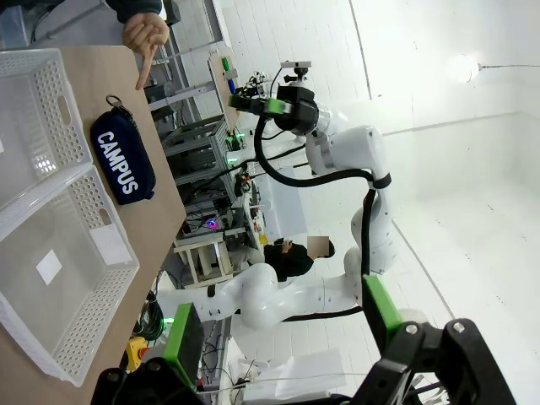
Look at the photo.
Is distance camera to pixel [446, 264] smaller than 600 centimetres? Yes
Need depth of pixel [113, 84] from the camera. Answer in cm. Just the number. 67.0
So how far away from us is pixel [402, 355] in this picture? Answer in cm. Just the number. 8.3
Which is further into the scene, pixel [476, 351] or pixel [469, 40]? pixel [469, 40]
Ranking pixel [15, 256] and pixel [464, 156] by distance from the camera, which comes out farther? pixel [464, 156]
Give me the direct distance from pixel [113, 84] to pixel [15, 256]. Answer in cm. Just the number. 52.3
distance pixel [476, 351] and pixel [464, 156]
Answer in cm. Just the number. 513.5
